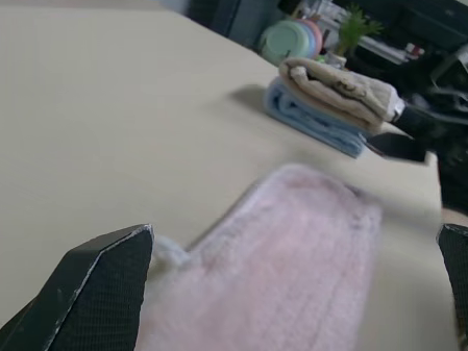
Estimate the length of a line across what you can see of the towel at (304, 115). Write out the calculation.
True size ≈ 15.2 cm
Edges: (265, 91), (361, 150)
Size in the image = √((361 - 265)² + (150 - 91)²) = 113 px
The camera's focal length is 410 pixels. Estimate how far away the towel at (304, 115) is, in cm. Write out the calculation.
Distance = focal length × true size / size in the image = 410 × 15.2 / 113 = 55.2 cm
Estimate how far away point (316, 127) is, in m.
0.56
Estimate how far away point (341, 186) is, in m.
0.42
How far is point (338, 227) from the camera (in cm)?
36.3
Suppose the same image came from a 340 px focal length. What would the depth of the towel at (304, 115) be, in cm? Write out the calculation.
Distance = focal length × true size / size in the image = 340 × 15.2 / 113 = 45.7 cm
